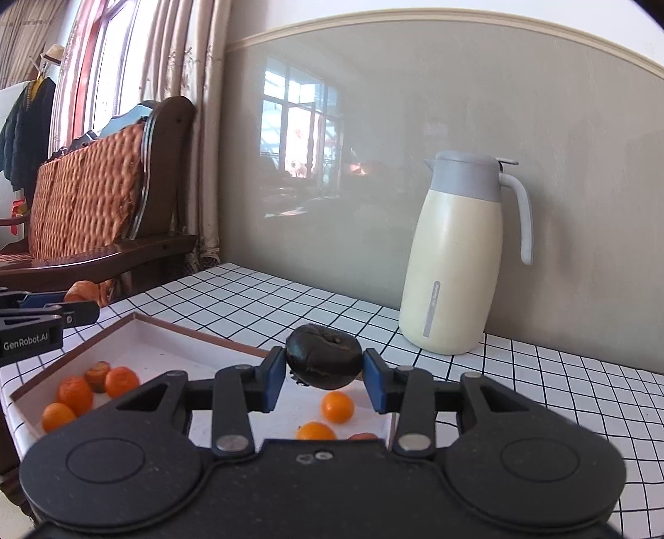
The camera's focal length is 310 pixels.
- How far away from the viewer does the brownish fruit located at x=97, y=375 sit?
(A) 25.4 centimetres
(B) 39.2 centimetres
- A
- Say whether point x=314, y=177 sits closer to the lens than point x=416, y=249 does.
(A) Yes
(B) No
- B
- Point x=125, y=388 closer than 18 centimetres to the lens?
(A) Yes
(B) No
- B
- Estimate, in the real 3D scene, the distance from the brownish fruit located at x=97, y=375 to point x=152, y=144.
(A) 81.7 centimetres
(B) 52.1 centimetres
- B
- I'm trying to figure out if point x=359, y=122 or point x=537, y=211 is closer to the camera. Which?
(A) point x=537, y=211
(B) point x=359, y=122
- A
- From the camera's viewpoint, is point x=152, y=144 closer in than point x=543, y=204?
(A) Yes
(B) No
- B
